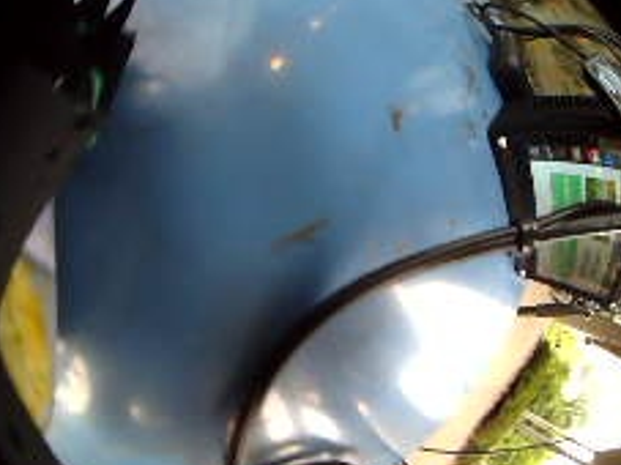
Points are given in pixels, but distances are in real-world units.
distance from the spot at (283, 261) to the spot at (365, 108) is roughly 62 millimeters
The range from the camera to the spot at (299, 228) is 65 millimeters.
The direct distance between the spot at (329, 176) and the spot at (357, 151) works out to 15 millimeters.
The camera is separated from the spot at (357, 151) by 70 millimeters.
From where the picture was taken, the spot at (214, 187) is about 52 millimeters away.
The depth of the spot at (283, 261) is 64 millimeters.
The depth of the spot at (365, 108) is 68 millimeters.
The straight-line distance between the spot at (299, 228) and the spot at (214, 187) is 28 millimeters.
